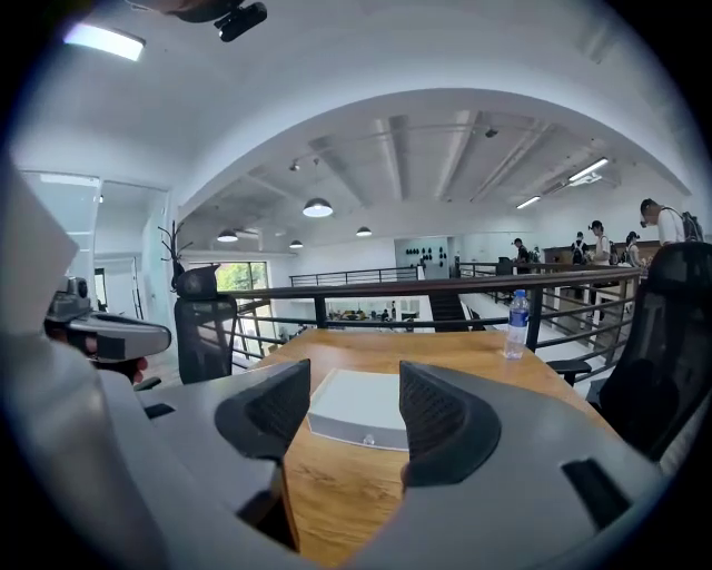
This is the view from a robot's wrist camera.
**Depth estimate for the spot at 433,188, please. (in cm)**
~490.5 centimeters.

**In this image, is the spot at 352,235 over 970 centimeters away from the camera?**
No.

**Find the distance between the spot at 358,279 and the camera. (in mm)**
~6717 millimeters.

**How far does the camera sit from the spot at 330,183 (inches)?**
~167.4 inches.

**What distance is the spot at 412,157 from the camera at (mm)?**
~3476 millimeters.

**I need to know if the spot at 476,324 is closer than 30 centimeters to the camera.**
No.

